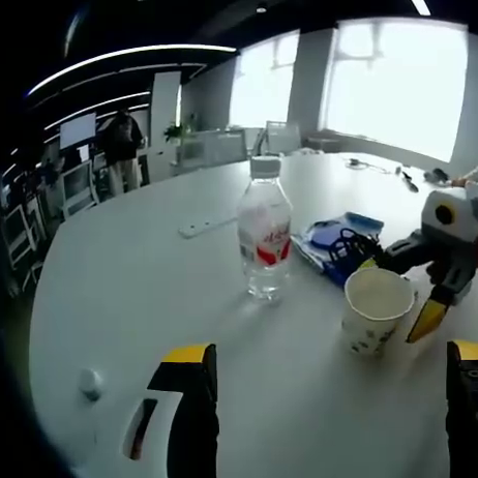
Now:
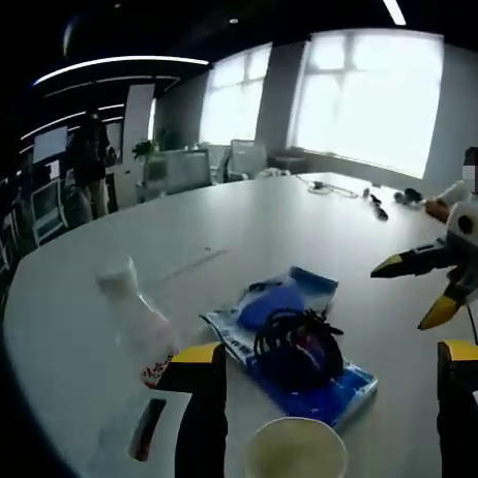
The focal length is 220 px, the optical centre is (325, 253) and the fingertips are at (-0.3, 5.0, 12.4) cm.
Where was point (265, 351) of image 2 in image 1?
[341, 257]
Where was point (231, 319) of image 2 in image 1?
[304, 240]
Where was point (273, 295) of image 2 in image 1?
[335, 229]
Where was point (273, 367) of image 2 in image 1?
[347, 266]
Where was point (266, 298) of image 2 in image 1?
[330, 230]
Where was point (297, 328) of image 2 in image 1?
[361, 245]
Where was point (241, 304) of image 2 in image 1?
[310, 233]
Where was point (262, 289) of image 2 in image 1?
[324, 225]
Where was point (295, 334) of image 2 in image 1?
[362, 248]
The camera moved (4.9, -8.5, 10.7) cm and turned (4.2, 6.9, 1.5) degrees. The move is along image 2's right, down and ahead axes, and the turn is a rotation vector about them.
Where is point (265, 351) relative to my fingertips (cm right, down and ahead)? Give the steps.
In image 1: (341, 257)
Lens distortion: too large to triangulate
Depth ≈ 23.4 cm
Right of the camera ≈ -7.0 cm
Down from the camera ≈ 11.5 cm
Offset = (right, down, depth) - fingertips = (-7.0, 11.5, 23.4) - (-0.3, 5.0, 12.4) = (-6.7, 6.5, 11.0) cm
Between the fingers? no
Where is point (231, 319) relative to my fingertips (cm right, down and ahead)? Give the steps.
In image 1: (304, 240)
Lens distortion: too large to triangulate
Depth ≈ 28.1 cm
Right of the camera ≈ -13.3 cm
Down from the camera ≈ 9.3 cm
Offset = (right, down, depth) - fingertips = (-13.3, 9.3, 28.1) - (-0.3, 5.0, 12.4) = (-13.0, 4.3, 15.7) cm
Between the fingers? no
